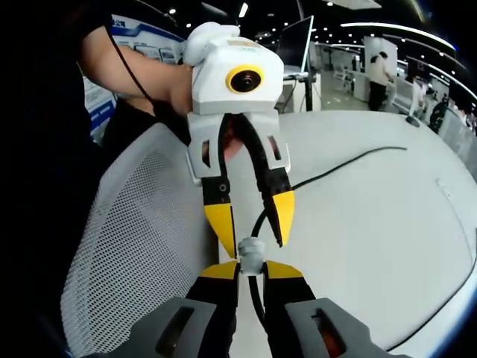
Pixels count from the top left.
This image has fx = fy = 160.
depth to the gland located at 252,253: 11.5 cm
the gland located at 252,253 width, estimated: 2.0 cm
